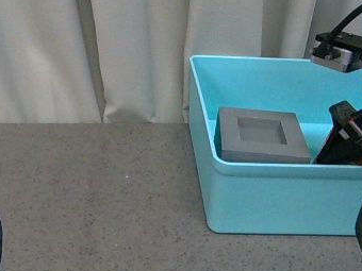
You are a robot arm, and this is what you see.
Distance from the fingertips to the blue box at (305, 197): 347 millimeters.
